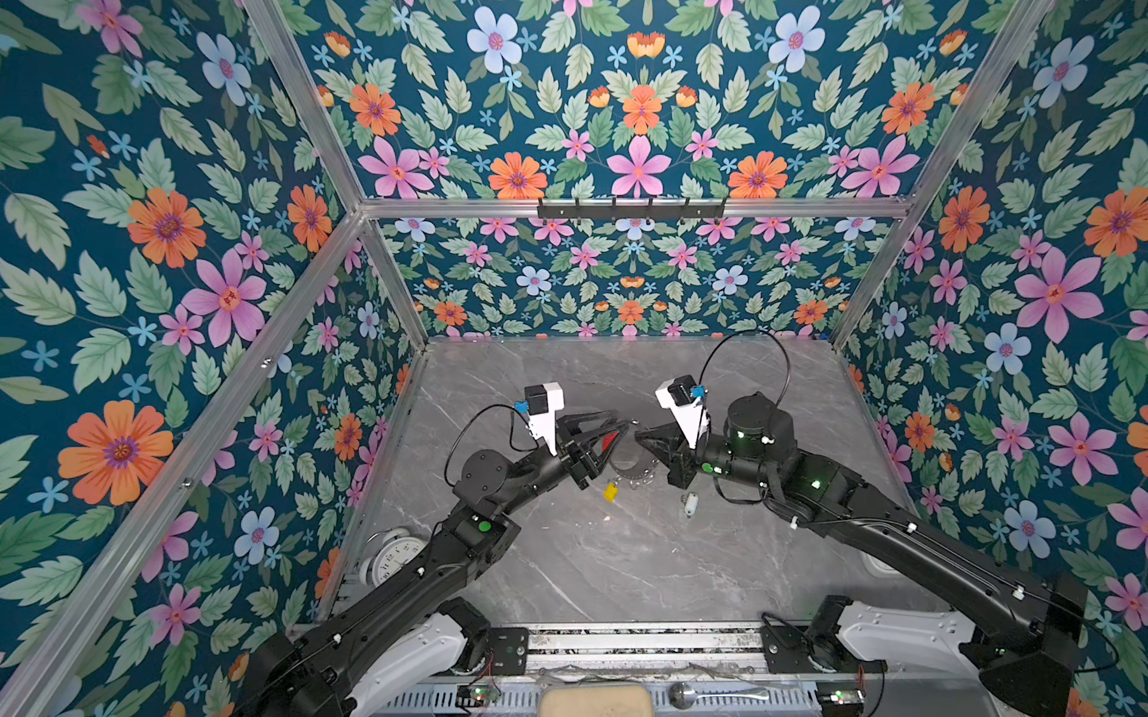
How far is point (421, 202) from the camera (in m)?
0.951
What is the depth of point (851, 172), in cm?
90.6
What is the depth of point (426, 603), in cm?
50.9
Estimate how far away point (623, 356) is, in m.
1.204
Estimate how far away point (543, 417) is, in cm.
56.8
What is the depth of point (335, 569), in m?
0.898
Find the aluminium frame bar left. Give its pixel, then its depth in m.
(217, 428), 0.594 m
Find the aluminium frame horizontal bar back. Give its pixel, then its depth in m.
(371, 210), 0.945 m
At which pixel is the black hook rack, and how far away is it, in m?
(577, 211), 0.936 m
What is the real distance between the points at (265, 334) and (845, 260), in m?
1.210
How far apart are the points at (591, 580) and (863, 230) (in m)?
0.974
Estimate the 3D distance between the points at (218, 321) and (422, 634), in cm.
53.6
